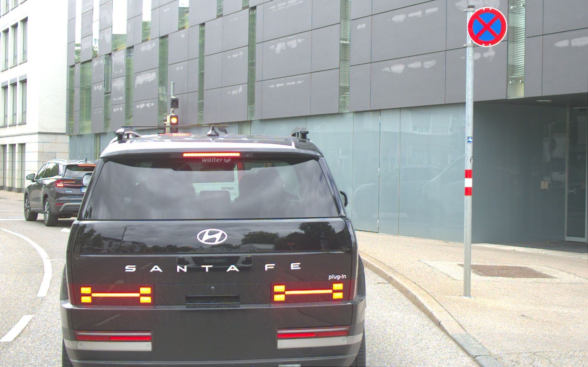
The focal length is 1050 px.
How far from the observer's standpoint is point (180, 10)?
35910mm

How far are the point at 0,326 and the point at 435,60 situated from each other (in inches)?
533

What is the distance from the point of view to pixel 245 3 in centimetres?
3086

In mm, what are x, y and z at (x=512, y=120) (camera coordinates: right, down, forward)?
(4399, -1170, 20935)

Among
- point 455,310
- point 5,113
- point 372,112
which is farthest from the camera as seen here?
point 5,113

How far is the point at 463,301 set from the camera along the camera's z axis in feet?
36.1

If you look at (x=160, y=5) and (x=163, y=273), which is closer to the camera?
(x=163, y=273)

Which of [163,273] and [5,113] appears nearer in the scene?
[163,273]

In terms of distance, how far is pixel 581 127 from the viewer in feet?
71.1

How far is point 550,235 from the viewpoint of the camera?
2145 centimetres

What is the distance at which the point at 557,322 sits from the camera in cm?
980

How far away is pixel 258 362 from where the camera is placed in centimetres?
596

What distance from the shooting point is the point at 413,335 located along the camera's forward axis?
9331mm

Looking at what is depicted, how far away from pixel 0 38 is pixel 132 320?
65.8 m

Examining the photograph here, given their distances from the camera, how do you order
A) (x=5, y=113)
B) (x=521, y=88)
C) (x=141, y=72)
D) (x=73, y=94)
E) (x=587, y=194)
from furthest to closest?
(x=5, y=113), (x=73, y=94), (x=141, y=72), (x=587, y=194), (x=521, y=88)

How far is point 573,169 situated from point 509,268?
747 cm

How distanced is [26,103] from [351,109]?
41090mm

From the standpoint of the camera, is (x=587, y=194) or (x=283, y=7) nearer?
(x=587, y=194)

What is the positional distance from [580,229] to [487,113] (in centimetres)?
324

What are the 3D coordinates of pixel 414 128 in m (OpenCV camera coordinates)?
(2.64, -1.09, 22.60)

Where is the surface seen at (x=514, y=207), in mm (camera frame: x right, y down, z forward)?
(4458, 548, 21015)

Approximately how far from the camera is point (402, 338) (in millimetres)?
9238

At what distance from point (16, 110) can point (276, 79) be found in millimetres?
39680
